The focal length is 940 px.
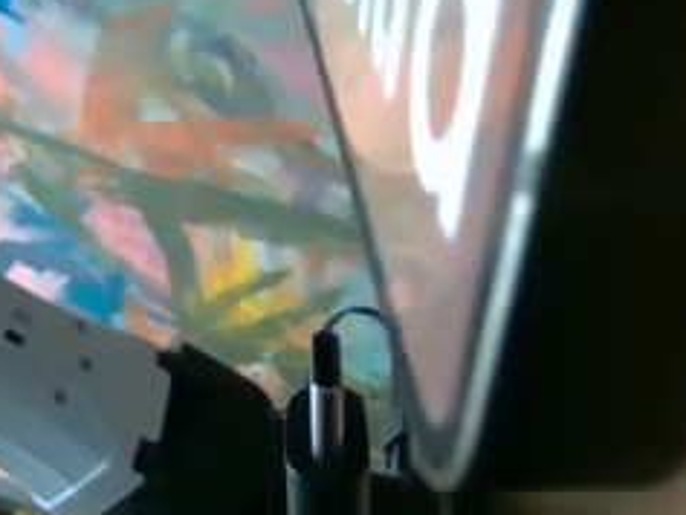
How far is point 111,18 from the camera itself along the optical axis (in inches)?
36.27

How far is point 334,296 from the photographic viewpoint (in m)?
1.262

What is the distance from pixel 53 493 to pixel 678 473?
0.218 metres

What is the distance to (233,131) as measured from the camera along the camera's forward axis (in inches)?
40.46

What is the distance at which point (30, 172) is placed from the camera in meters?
1.116

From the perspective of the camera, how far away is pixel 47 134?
41.78 inches

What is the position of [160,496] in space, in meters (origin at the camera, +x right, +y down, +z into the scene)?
(-0.068, 0.088, 0.345)

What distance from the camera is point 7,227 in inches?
47.82

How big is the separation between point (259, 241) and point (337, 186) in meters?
0.151

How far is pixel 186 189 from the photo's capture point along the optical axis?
3.649 feet

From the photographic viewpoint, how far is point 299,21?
2.956 feet

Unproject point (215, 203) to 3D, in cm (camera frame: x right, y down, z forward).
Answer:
(-15.5, -6.5, 113.2)

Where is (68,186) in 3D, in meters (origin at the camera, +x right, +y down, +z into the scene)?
(-0.336, -0.087, 1.135)

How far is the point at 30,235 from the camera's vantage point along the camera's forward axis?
48.07 inches
